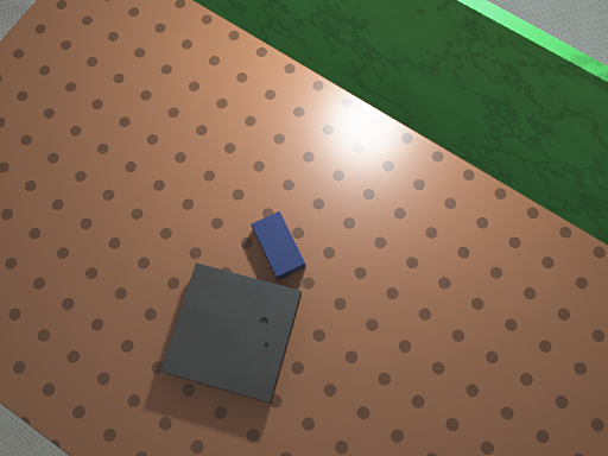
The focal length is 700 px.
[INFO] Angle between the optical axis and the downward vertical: 16 deg
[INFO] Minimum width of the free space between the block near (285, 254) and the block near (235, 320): 10 mm
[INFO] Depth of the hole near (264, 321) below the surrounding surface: 4 mm
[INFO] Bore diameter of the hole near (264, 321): 13 mm
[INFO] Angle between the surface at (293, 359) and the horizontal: 0 deg
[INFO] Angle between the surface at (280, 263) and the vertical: 90 deg
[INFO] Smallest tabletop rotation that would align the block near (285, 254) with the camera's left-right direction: 65 deg
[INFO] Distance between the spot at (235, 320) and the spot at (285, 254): 117 mm
